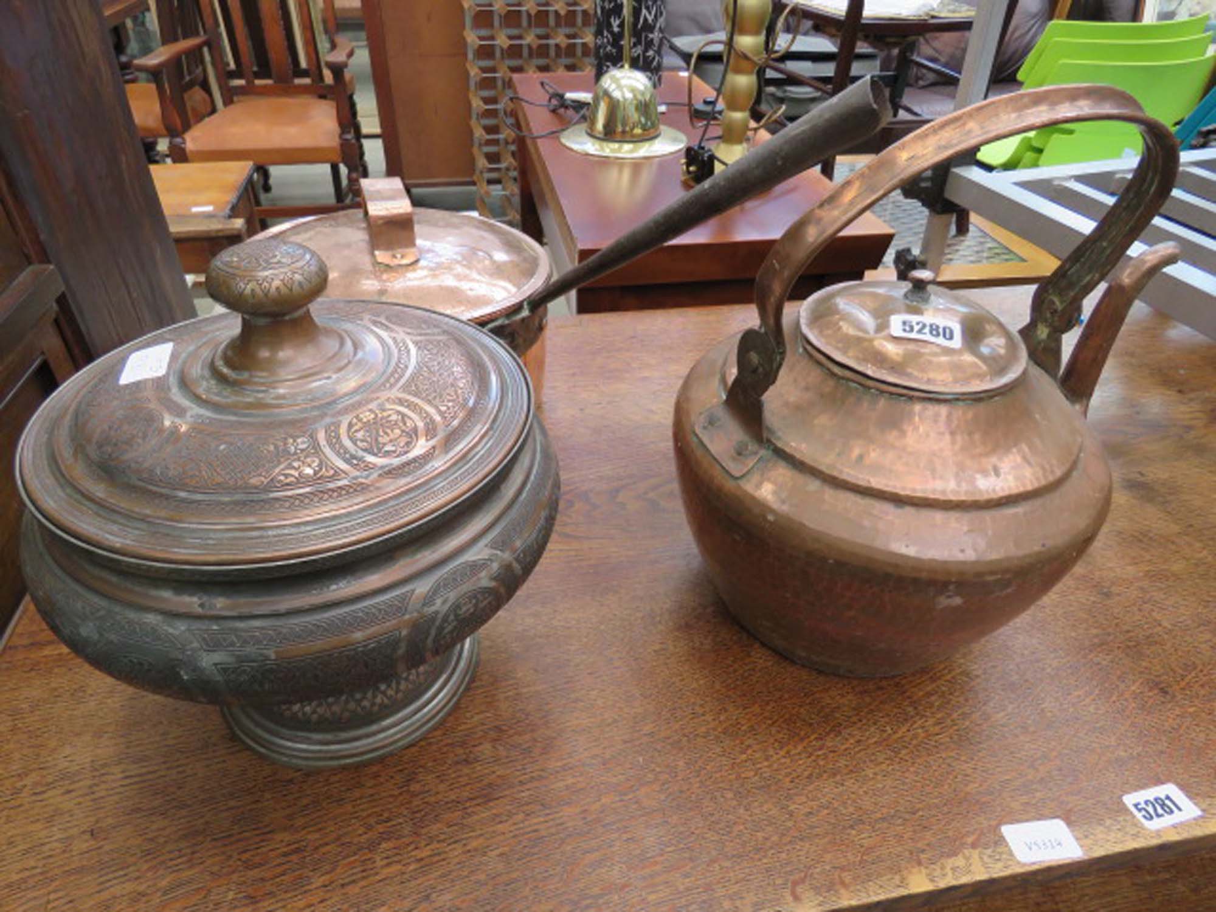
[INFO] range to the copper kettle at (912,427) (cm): 54
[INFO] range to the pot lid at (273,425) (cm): 48
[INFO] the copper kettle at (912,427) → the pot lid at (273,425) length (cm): 33
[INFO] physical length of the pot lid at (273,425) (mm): 250
